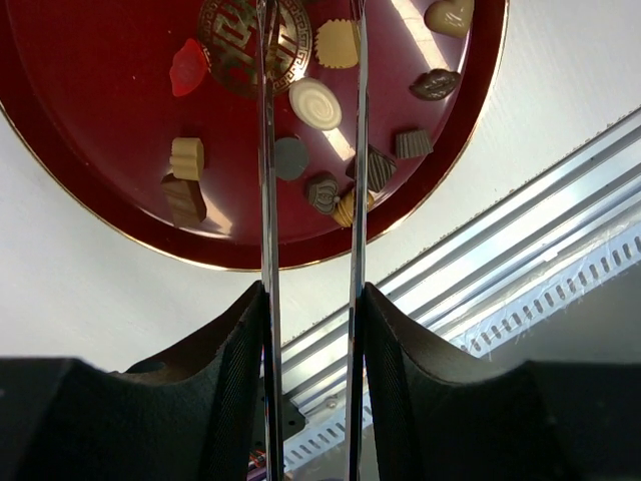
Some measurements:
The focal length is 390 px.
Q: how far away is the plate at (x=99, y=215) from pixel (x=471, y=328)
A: approx. 31.3 cm
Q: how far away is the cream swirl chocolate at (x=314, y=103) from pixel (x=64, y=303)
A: approx. 24.5 cm
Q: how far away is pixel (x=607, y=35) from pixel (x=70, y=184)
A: approx. 37.2 cm
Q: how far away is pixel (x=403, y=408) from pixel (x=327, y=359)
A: approx. 29.4 cm
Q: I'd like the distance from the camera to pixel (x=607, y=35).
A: approx. 26.9 cm
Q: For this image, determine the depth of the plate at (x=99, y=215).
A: approx. 25.2 cm
